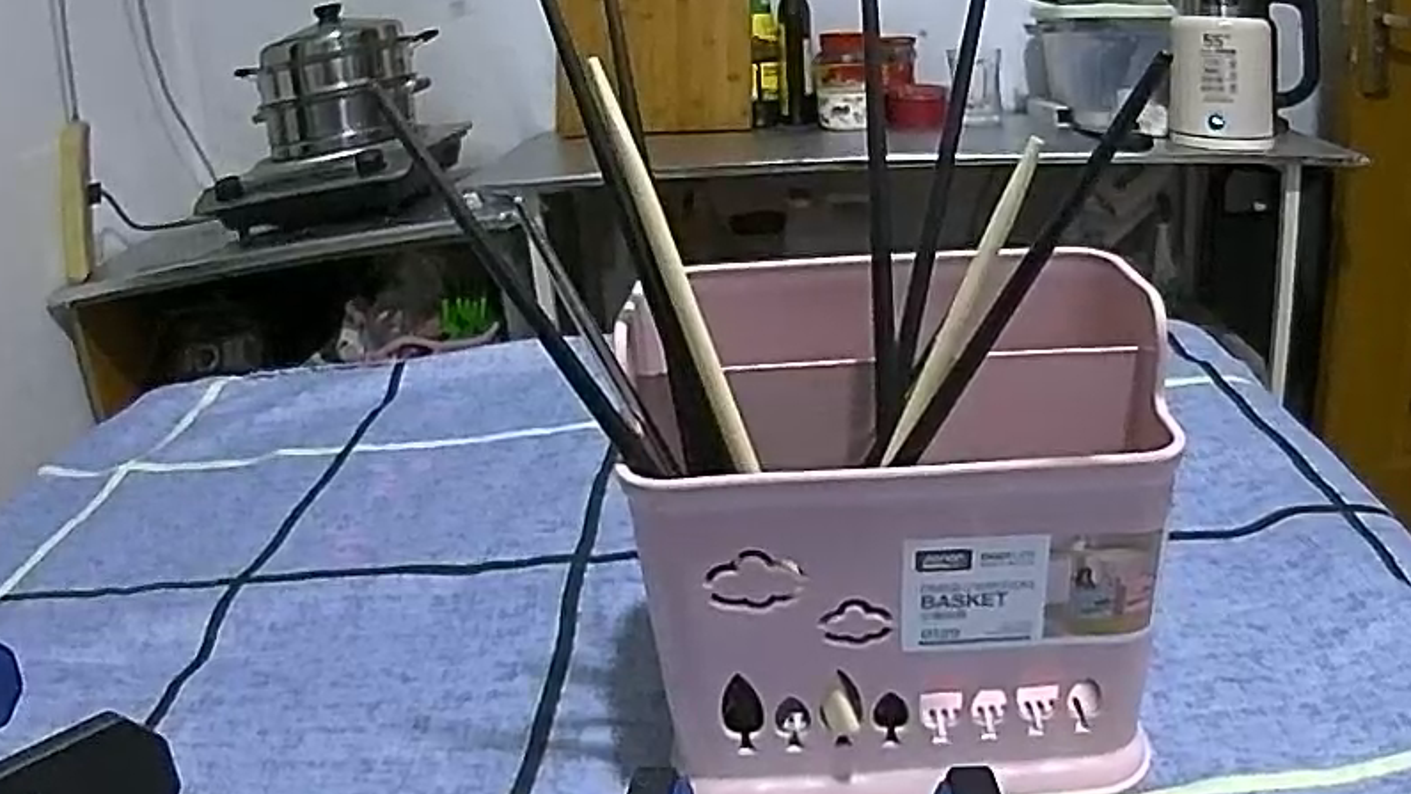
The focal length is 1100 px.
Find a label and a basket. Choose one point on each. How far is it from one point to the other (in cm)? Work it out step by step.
Label: at (1023, 594), depth ≈ 28.2 cm
Basket: at (900, 617), depth ≈ 28.6 cm
Difference across the image ≈ 3.2 cm
Depth difference = 28.6 - 28.2 = 0.4 cm
Straight-line distance = √(difference across the image² + depth difference²) = √(3.2² + 0.4²) = 3.2 cm
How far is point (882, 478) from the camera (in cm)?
26.4
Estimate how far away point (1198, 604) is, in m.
0.392
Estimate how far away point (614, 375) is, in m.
0.283
